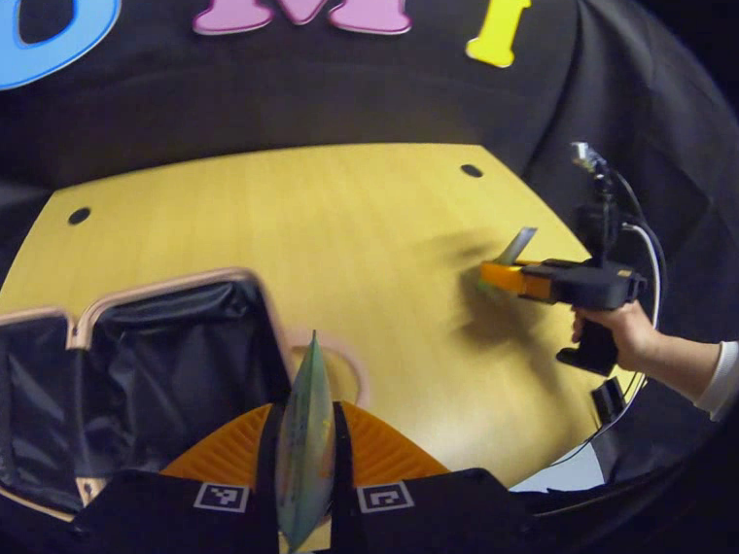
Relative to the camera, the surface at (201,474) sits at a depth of 6.4 cm.
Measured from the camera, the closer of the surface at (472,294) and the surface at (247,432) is the surface at (247,432).
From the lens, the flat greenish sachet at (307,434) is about 9.9 cm away.
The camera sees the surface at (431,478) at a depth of 6.9 cm.
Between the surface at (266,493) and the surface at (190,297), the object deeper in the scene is the surface at (190,297).
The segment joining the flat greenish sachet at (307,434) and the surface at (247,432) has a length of 2.3 cm.
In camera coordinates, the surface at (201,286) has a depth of 23.5 cm.
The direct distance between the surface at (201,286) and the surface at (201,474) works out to 20.4 cm.
